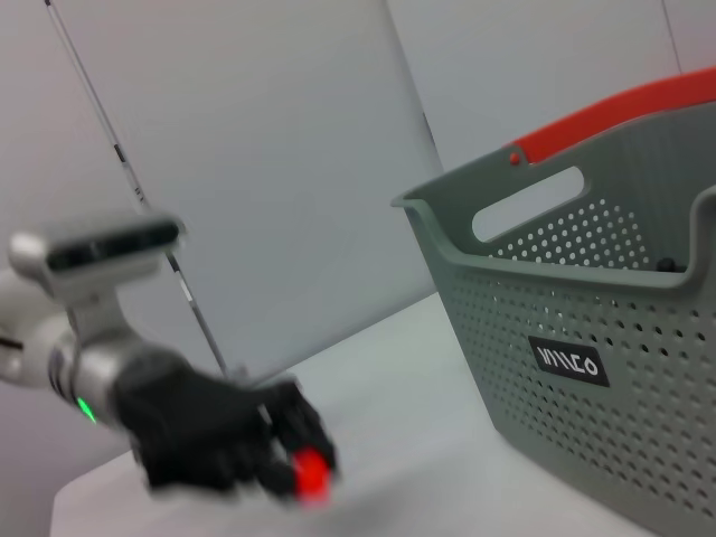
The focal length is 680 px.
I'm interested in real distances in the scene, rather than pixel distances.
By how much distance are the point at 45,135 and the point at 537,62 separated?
532 millimetres

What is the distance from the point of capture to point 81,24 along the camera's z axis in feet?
2.452

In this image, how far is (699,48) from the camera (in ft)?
1.717

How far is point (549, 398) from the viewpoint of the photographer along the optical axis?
391 millimetres

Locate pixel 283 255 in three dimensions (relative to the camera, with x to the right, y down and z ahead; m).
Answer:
(-0.103, -0.020, 0.858)

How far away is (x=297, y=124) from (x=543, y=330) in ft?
1.822

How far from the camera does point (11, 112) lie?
2.423 ft

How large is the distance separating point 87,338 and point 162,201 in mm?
379

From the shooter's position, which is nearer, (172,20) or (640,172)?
(640,172)

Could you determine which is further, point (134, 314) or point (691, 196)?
point (134, 314)

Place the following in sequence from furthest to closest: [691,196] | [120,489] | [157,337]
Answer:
1. [157,337]
2. [120,489]
3. [691,196]

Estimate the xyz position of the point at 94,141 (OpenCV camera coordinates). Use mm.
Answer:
(-305, -147, 770)

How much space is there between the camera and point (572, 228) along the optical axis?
55.7 centimetres

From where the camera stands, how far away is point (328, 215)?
871mm

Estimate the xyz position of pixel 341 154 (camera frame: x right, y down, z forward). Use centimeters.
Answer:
(-3.0, -14.9, 86.6)

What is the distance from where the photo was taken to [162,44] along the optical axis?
0.777 metres

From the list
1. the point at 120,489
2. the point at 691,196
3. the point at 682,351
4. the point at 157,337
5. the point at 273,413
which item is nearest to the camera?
the point at 682,351

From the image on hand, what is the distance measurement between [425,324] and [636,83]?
0.353 metres

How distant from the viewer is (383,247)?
902mm

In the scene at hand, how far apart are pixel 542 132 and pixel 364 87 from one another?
0.371m

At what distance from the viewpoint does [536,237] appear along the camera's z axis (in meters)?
0.547

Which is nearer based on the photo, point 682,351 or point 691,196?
point 682,351

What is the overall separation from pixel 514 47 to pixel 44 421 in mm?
665
